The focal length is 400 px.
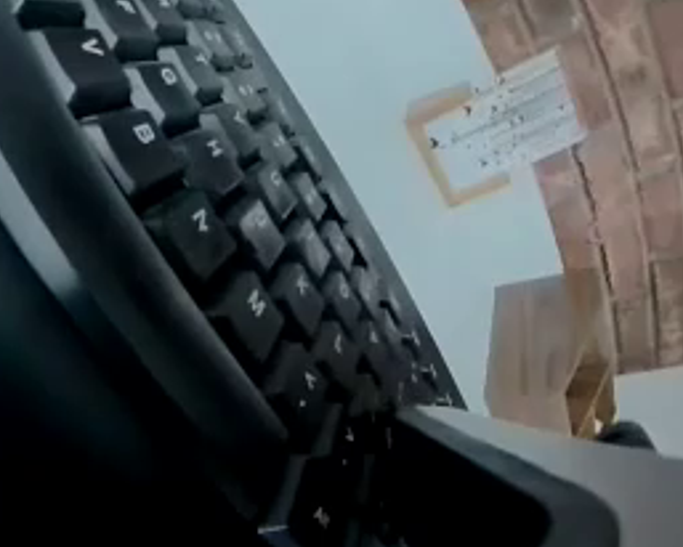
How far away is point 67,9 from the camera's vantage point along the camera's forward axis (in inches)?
3.13

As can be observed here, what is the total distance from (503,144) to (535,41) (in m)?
0.145

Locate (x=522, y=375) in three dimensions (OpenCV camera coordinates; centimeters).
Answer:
(17.2, 9.8, 37.9)

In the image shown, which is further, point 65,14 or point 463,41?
point 463,41

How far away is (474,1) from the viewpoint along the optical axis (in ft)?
1.232

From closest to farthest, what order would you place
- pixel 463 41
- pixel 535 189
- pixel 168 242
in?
pixel 168 242
pixel 463 41
pixel 535 189

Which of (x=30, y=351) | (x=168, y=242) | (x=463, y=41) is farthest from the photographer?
(x=463, y=41)

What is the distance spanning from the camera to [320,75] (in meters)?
0.242

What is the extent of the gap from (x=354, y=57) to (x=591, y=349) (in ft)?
1.349

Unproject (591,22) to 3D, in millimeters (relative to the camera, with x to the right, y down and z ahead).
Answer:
(274, -250, 353)

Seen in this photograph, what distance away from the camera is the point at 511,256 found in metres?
0.467

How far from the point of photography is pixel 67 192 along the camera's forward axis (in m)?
0.068

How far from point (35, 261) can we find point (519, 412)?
402 millimetres

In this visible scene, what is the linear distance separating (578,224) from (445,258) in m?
0.258

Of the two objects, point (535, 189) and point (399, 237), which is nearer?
point (399, 237)

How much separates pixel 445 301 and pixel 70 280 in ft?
1.028

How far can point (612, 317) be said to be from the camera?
1.855 feet

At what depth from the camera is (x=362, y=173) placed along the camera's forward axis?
0.857 ft

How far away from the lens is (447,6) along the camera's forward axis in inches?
12.58

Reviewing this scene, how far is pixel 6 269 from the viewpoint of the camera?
0.057m

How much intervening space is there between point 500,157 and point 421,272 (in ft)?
0.492

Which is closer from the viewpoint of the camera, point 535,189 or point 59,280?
point 59,280

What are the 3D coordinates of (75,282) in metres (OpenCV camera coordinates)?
(-0.049, 0.003, 0.065)
